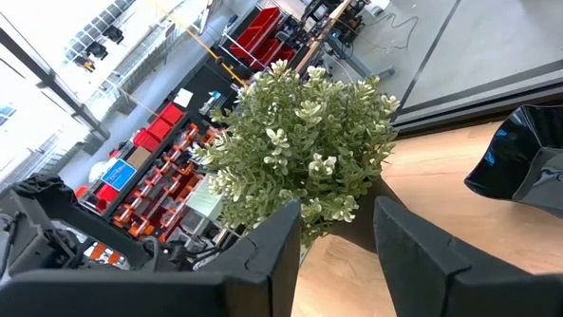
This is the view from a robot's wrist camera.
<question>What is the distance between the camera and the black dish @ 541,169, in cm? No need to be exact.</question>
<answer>It's about 25 centimetres away.</answer>
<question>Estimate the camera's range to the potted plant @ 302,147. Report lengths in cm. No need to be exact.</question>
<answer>25 centimetres, roughly.</answer>
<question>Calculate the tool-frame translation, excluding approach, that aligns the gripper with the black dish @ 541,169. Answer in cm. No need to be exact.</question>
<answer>Go 18 centimetres right and 4 centimetres down.</answer>
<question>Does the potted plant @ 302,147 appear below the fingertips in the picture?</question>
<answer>No.</answer>
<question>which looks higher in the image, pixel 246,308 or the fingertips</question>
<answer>The fingertips are higher in the image.</answer>
